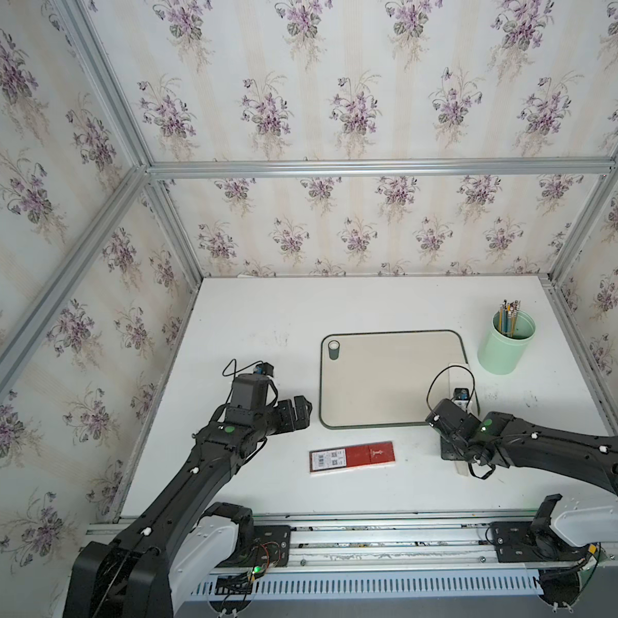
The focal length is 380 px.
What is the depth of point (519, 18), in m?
0.765
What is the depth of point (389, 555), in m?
0.739
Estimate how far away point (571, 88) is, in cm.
85.7
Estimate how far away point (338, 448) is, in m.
0.863
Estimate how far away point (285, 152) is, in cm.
97.0
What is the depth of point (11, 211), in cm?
61.9
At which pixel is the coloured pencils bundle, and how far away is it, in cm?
(508, 310), 90.7 cm
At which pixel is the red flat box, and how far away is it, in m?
(361, 457), 0.848 m
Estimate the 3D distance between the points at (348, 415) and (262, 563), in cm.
34.0
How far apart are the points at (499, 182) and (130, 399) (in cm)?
111.5
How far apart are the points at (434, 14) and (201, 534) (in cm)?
103.5
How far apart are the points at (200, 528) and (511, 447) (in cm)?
50.8
